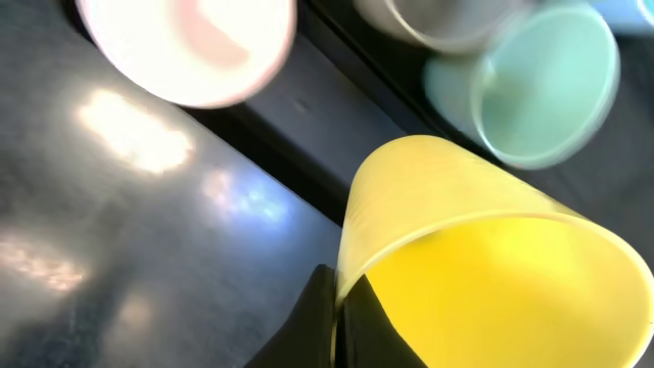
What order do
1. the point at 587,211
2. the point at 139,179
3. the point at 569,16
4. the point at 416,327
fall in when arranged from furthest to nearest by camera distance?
the point at 587,211
the point at 139,179
the point at 569,16
the point at 416,327

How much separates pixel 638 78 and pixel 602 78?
5.72 inches

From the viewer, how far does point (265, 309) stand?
28.6 cm

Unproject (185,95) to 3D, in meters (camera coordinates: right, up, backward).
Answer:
(-0.057, 0.038, -0.139)

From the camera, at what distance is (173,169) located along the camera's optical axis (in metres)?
0.231

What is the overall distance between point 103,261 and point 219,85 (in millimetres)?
183

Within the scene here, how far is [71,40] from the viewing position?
7.68 inches

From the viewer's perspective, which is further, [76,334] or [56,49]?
[76,334]

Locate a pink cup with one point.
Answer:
(189, 46)

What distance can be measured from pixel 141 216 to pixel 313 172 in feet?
0.422

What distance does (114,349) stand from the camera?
27.0cm

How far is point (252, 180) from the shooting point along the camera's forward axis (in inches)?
9.61

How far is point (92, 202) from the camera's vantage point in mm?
229

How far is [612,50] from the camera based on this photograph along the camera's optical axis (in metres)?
0.178

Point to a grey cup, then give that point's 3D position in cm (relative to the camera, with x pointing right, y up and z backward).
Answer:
(439, 20), at (7.7, 10.7, -21.4)

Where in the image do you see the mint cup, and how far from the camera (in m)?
(531, 87), 0.213 m

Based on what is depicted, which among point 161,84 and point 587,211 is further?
point 587,211

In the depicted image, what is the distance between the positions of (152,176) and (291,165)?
97 millimetres

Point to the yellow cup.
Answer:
(491, 267)

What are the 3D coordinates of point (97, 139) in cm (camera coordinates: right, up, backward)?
(-14.7, 3.0, -21.6)

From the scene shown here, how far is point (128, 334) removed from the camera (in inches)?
10.58
